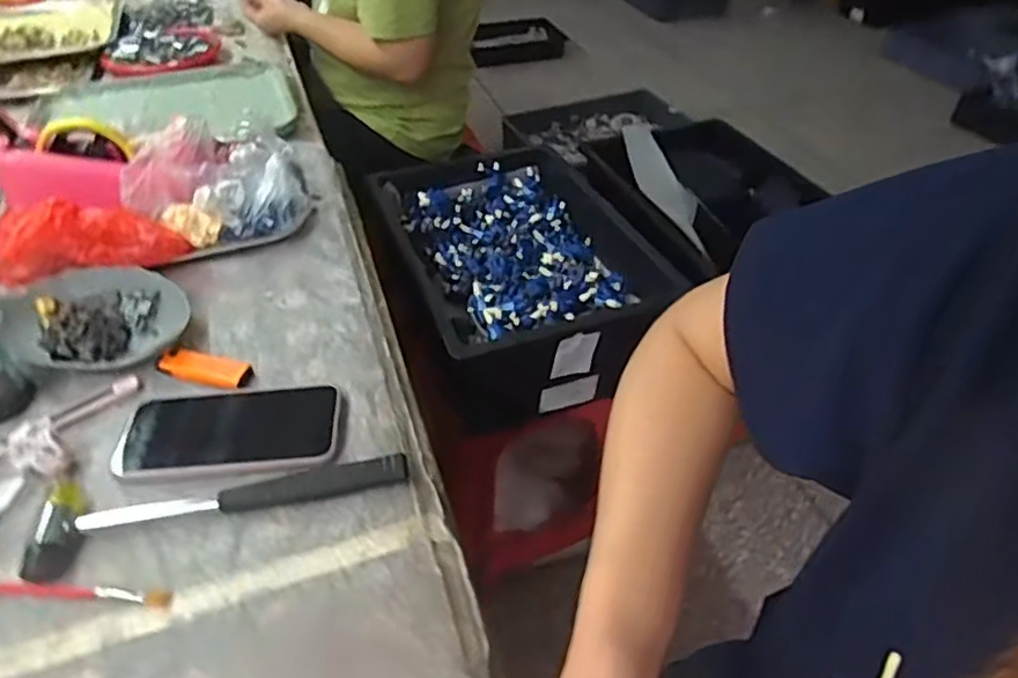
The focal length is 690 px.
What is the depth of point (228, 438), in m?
0.525
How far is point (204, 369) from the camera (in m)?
0.581
